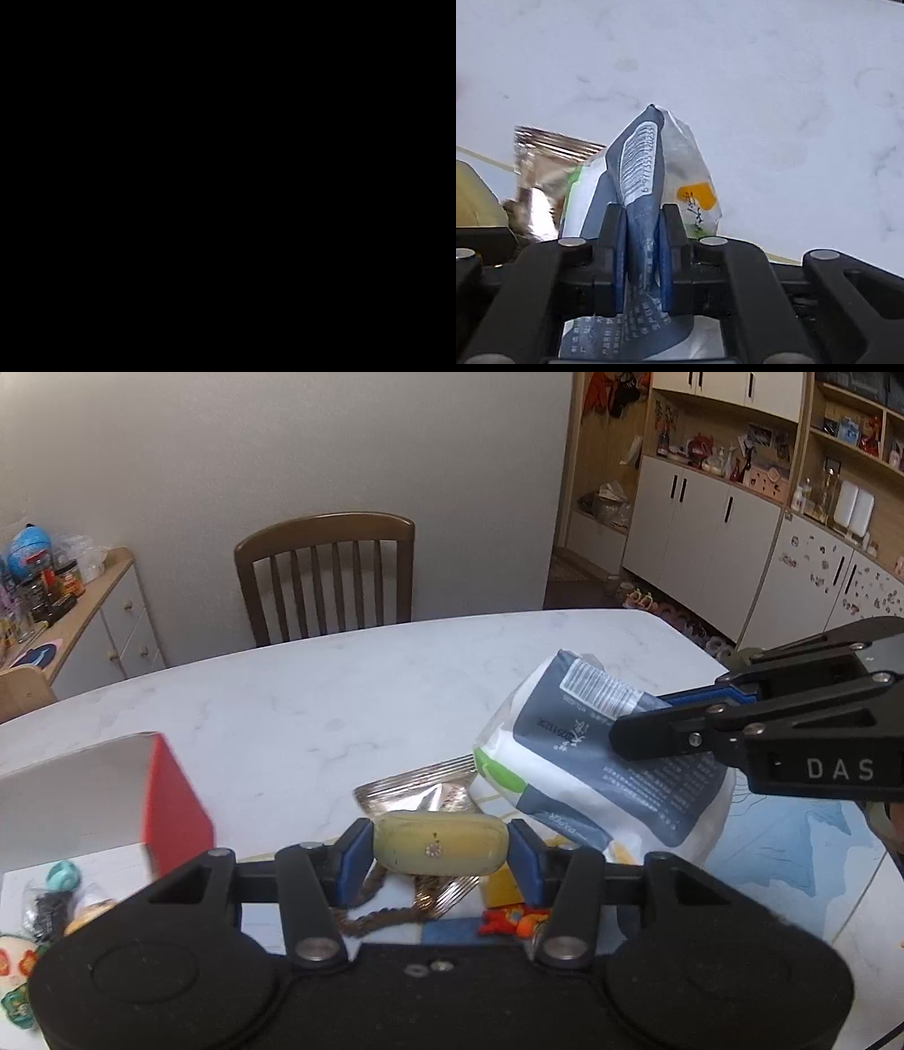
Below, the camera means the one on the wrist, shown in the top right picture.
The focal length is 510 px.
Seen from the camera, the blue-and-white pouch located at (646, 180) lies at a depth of 13cm.
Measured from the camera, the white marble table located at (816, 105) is 37cm away.
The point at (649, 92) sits 39cm from the camera.
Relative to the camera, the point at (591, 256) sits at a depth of 10cm.
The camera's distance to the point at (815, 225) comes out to 31cm.
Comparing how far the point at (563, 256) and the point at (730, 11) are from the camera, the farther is the point at (730, 11).
